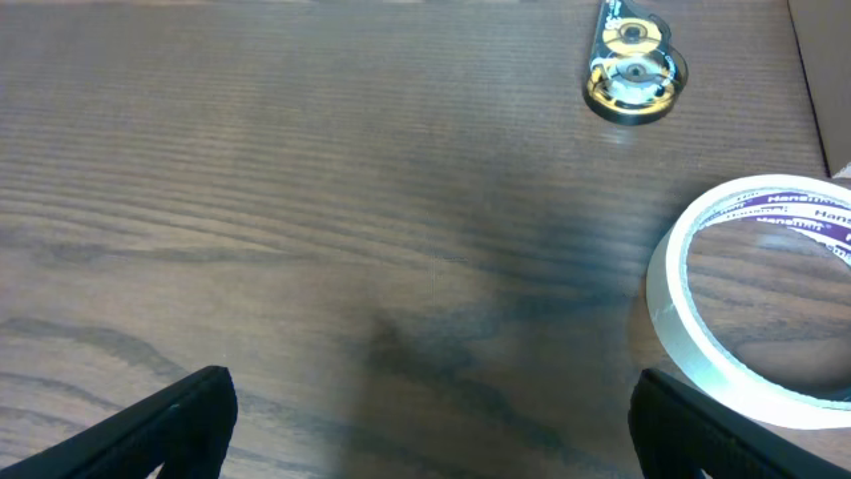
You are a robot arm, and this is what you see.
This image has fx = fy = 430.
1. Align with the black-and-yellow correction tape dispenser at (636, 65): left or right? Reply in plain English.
I'm going with right.
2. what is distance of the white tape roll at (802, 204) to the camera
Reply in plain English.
Roughly 16.8 cm.
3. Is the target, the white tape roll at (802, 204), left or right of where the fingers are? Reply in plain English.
Easy: right.
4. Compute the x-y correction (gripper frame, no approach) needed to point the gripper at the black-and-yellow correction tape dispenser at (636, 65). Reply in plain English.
Move the gripper 10.3 cm right and 5.6 cm up.
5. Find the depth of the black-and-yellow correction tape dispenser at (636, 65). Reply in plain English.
Somewhere near 21.4 cm.
